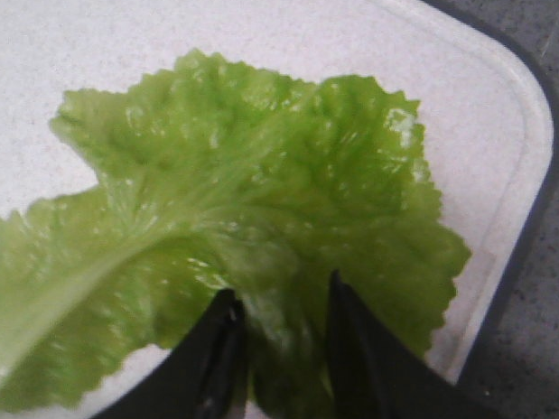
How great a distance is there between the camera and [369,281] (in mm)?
118

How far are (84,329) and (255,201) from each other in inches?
2.18

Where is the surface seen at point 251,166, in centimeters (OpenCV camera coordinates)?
(-0.8, -1.2, 12.7)

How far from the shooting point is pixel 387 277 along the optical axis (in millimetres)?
118

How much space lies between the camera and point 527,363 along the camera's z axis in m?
0.149

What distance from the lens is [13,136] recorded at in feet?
0.470

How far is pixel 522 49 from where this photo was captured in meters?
0.170

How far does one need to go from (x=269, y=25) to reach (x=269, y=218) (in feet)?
0.258

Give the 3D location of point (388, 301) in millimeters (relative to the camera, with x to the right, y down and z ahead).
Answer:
(28, 24, 117)

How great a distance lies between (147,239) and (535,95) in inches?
5.66

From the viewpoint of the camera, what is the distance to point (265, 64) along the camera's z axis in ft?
0.510

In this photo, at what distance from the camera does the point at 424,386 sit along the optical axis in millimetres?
71

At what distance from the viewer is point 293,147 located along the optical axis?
131 mm

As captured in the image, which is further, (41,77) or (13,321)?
(41,77)

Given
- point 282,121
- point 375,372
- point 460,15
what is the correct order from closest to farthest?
point 375,372 → point 282,121 → point 460,15

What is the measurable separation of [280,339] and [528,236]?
0.339 ft

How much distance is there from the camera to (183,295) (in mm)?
117

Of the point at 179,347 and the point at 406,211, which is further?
the point at 406,211

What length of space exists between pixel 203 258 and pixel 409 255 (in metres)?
0.055

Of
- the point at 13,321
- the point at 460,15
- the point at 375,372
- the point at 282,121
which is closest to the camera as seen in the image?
the point at 375,372

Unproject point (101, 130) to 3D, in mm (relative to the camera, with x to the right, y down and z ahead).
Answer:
(-51, -23, 129)

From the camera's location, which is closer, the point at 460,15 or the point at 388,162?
the point at 388,162

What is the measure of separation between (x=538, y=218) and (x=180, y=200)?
0.126 metres
